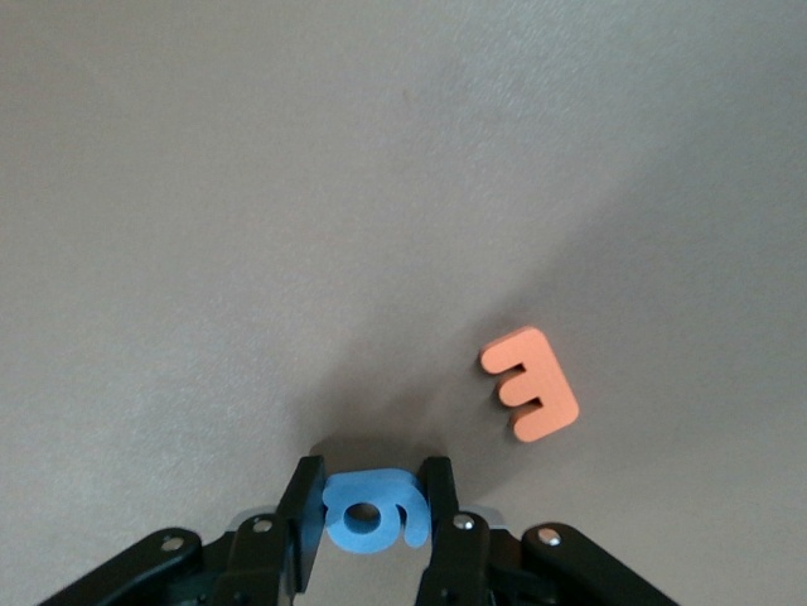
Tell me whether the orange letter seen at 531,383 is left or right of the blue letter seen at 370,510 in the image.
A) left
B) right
B) right
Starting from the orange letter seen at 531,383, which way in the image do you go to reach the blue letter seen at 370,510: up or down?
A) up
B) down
B) down
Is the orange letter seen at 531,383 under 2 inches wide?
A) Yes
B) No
A) Yes
